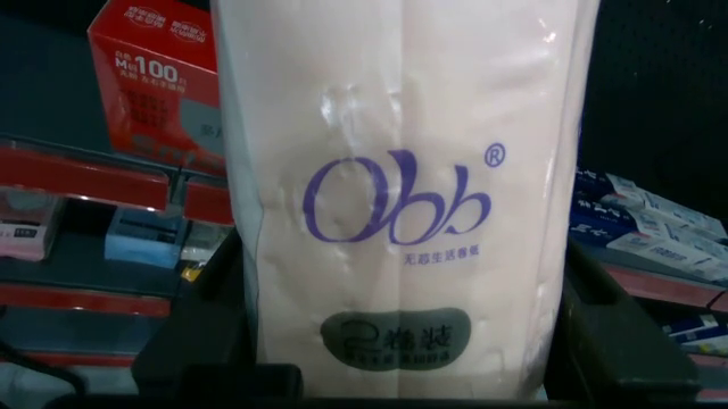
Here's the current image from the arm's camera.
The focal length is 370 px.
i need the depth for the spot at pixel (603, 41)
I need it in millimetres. Approx. 555 millimetres.
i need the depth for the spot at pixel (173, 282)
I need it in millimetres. Approx. 678 millimetres.
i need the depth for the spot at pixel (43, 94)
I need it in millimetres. Approx. 330 millimetres.
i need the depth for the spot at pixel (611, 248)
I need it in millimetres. Approx. 537 millimetres.
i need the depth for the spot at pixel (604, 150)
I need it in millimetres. Approx. 755 millimetres.
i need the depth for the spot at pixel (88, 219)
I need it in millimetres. Approx. 662 millimetres.
